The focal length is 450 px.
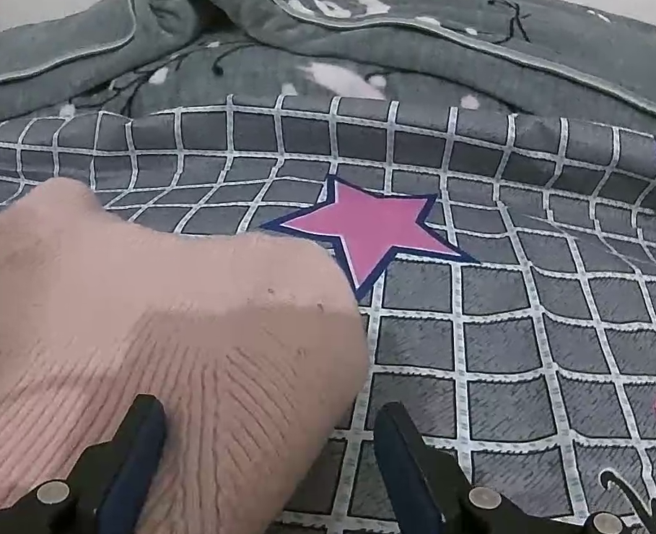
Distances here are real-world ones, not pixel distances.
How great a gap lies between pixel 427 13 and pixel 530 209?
205mm

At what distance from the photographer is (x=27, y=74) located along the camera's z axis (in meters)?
0.366

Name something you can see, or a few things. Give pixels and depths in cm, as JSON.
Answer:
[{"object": "bare sheet", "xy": [587, 324], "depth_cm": 20.8}, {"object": "sweater", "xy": [89, 339], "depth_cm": 13.5}]

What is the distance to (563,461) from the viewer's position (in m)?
0.140

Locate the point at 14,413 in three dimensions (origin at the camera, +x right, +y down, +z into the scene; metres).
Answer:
(-0.093, 0.043, 0.103)

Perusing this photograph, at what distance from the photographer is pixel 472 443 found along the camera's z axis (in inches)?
6.07

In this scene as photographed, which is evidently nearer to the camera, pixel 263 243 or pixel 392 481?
pixel 392 481

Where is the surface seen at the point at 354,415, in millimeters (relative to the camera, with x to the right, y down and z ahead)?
(11, 58, 168)

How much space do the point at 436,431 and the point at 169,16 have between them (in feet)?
1.344

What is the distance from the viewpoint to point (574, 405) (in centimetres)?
16.4

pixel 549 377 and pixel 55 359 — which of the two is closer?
pixel 55 359

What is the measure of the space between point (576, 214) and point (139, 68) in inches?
16.04

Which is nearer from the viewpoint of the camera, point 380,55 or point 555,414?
point 555,414

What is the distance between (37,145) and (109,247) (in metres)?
0.243

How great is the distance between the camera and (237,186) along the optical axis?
32.4 cm

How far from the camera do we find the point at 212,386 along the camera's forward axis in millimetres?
118

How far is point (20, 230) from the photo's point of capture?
19.3cm

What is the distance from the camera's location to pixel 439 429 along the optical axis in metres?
0.161
